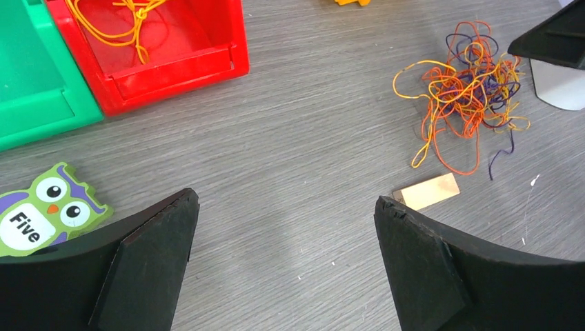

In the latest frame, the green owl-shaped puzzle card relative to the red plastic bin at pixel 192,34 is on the left.
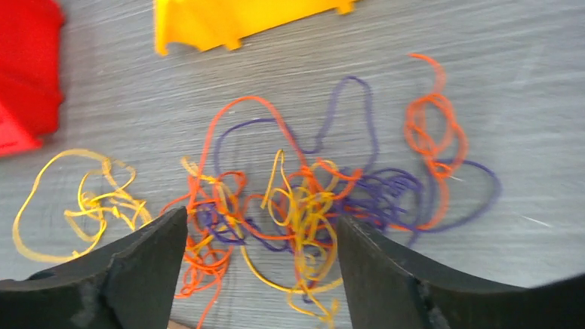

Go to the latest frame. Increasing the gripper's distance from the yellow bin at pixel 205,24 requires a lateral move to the right.
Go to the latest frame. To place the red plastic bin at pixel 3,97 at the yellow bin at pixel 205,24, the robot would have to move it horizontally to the right in the image.
